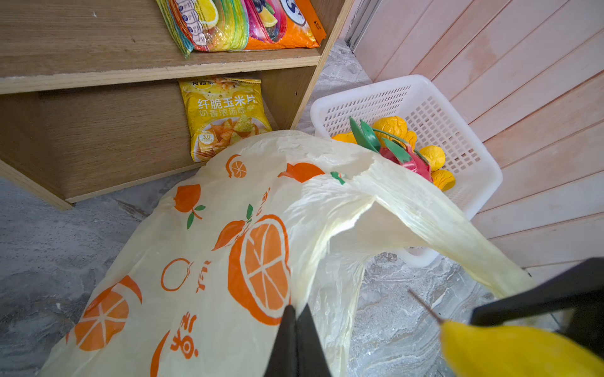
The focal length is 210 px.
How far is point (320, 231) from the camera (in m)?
0.111
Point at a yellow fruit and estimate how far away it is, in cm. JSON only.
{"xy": [433, 152], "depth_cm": 44.7}
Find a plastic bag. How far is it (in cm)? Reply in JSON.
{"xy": [208, 25], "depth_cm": 17.5}
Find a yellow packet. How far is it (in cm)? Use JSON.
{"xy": [223, 102], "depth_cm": 33.7}
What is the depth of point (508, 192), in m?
0.483
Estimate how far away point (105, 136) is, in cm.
28.3
